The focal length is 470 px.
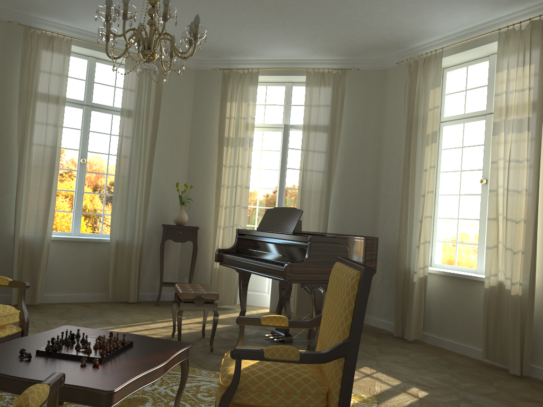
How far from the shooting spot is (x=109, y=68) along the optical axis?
22.3 ft

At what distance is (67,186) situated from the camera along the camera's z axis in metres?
6.50

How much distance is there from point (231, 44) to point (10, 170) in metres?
3.25

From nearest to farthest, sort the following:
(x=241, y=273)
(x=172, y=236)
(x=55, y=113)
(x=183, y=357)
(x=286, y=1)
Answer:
1. (x=183, y=357)
2. (x=286, y=1)
3. (x=241, y=273)
4. (x=55, y=113)
5. (x=172, y=236)

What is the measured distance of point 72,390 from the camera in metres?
2.03

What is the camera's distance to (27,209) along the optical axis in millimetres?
5858

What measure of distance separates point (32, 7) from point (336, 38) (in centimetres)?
368

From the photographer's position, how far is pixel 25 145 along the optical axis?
5762 millimetres

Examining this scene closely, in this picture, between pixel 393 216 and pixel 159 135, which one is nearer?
pixel 393 216

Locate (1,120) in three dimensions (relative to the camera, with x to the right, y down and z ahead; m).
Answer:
(-3.33, -1.03, 5.81)

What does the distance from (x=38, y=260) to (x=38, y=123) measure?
5.64 feet

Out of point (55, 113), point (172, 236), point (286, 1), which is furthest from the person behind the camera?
point (172, 236)

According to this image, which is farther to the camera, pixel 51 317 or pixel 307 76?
pixel 307 76

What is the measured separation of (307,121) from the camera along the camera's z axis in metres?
6.47

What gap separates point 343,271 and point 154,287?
4987mm

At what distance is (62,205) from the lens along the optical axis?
647cm

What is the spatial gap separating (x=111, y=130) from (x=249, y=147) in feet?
6.63

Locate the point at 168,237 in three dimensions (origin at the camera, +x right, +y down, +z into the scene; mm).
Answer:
(-1429, 474, 6516)

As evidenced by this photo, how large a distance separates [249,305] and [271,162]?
2.18 meters

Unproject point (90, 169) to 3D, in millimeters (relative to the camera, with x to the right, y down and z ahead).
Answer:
(-2558, -477, 6662)

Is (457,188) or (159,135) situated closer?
(457,188)

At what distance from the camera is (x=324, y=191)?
6.44m

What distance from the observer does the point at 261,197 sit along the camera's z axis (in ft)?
23.4
